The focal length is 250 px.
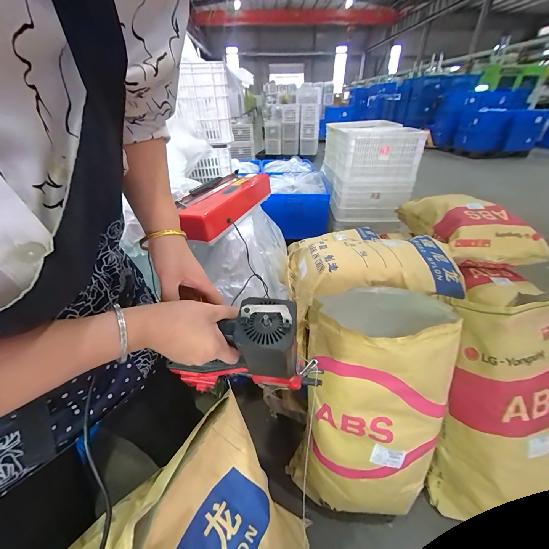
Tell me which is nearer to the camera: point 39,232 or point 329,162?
point 39,232

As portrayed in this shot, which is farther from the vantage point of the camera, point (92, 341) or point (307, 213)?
point (307, 213)

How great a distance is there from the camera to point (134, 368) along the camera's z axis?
386mm

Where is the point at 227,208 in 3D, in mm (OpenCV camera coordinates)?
(-162, -226, 874)

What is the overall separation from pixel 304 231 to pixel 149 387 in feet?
5.16

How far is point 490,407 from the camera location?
674 millimetres

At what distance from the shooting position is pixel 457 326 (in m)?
0.66

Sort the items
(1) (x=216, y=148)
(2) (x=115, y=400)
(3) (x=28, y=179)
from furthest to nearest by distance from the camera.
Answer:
1. (1) (x=216, y=148)
2. (2) (x=115, y=400)
3. (3) (x=28, y=179)

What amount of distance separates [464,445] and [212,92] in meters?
1.61

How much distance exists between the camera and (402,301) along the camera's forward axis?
31.27 inches

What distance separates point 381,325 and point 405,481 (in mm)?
422

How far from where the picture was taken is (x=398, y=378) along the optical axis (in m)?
0.58

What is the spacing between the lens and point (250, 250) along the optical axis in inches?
29.61

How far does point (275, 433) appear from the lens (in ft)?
3.29

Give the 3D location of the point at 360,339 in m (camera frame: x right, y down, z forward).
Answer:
(0.189, 0.143, 0.562)

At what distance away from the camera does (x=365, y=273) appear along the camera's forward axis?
0.85 meters

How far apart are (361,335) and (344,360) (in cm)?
7.3

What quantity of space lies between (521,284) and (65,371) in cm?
160.2

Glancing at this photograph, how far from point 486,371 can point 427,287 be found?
286mm

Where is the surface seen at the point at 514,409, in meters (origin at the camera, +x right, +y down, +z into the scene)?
(0.608, 0.342, 0.645)

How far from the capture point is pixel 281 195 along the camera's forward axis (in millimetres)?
1796

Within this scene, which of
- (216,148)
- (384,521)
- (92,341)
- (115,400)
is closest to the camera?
(92,341)

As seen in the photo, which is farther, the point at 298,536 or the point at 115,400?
the point at 298,536
